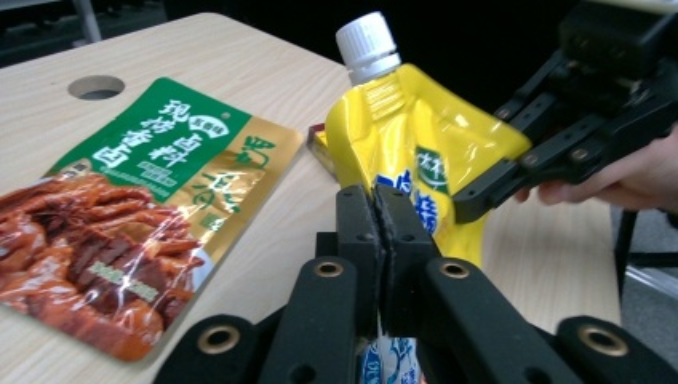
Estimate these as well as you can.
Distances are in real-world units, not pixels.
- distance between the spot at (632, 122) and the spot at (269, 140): 0.264 m
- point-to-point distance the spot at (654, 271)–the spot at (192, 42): 1.572 m
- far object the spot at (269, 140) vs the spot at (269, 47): the spot at (269, 47)
